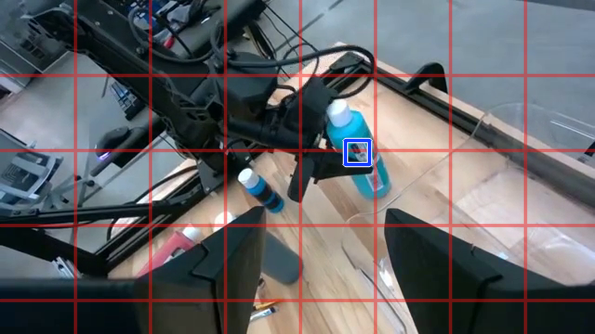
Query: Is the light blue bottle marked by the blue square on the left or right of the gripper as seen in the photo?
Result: Right.
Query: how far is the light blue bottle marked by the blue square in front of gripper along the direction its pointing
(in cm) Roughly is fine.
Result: 28 centimetres.
